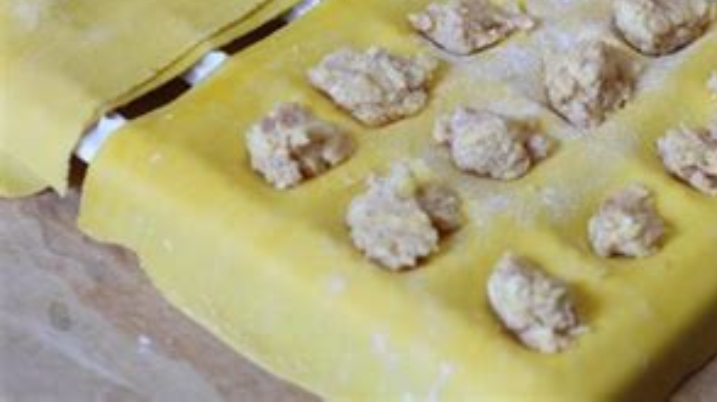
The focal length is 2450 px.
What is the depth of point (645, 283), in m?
0.468
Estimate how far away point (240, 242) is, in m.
0.470
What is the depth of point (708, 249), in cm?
47.8
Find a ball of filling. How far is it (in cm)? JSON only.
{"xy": [374, 84], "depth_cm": 49.8}
